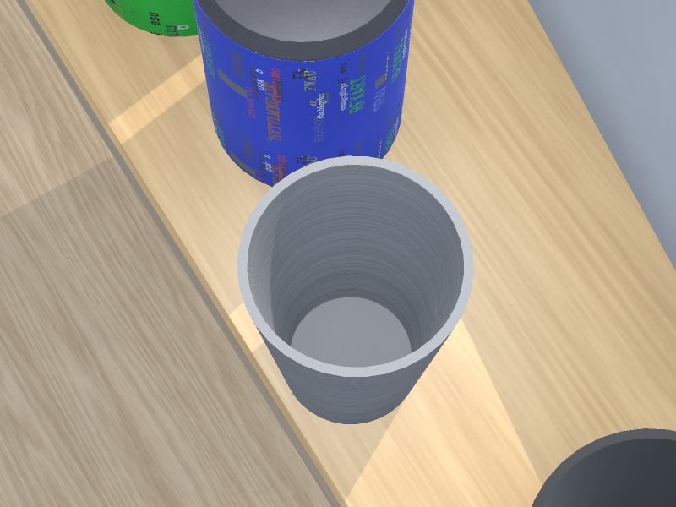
Which one's further back, point x=246, y=290 or the cup at x=354, y=282? -> cup at x=354, y=282
How much larger is the depth of point x=419, y=50 than that of point x=637, y=22 in cm? Number only. -> 8
Farther one, point x=295, y=193 or point x=580, y=404? -> point x=580, y=404
So how far away from us is point x=216, y=14 in this picture in cm? Number only. -> 44
camera to point x=481, y=246 distance pls
Give it in cm. Number only. -> 53
